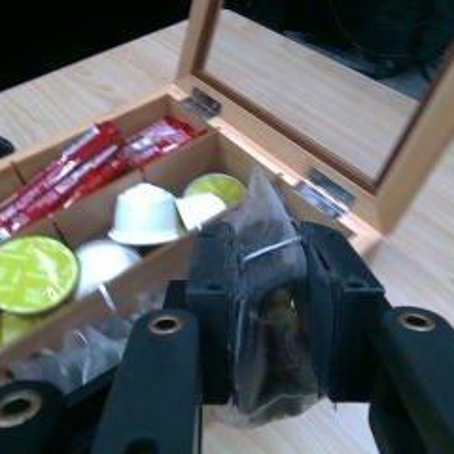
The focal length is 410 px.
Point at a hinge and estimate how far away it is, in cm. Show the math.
Position in the image: (318, 190)
Opposite edges: (303, 179), (346, 210)
Apparent size = √((346 − 303)² + (210 − 179)²) = 53 px
Real size ≈ 3.6 cm
Distance from the camera = focal length × real size / apparent size = 410 × 3.6 / 53 = 27.8 cm
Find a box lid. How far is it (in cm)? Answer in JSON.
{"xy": [371, 165], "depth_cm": 27.0}
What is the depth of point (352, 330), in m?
0.077
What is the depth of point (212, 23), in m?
0.326
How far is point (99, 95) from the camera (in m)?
0.485
